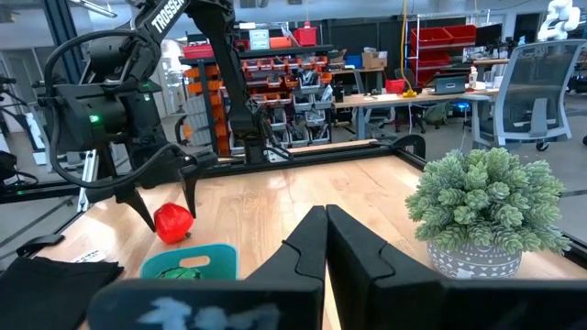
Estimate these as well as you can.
Looking at this photo, what's the depth of the tomato at (172, 223)? Use cm.
44.3
Looking at this photo, what's the depth of point (45, 188)? Use cm.
69.4
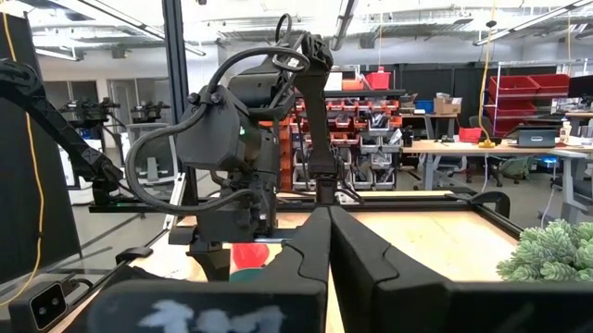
Looking at this photo, what's the depth of the spiky pale-green plant at (551, 250)? Use cm.
28.1
Looking at this photo, what's the depth of point (150, 265)? Use cm.
50.8
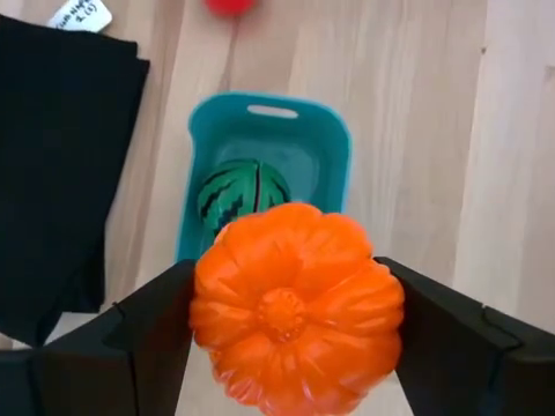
Looking at this photo, what's the depth of the orange ball at (297, 306)? Use cm.
7.8
Looking at this photo, what's the depth of point (1, 119)? Use cm.
26.3
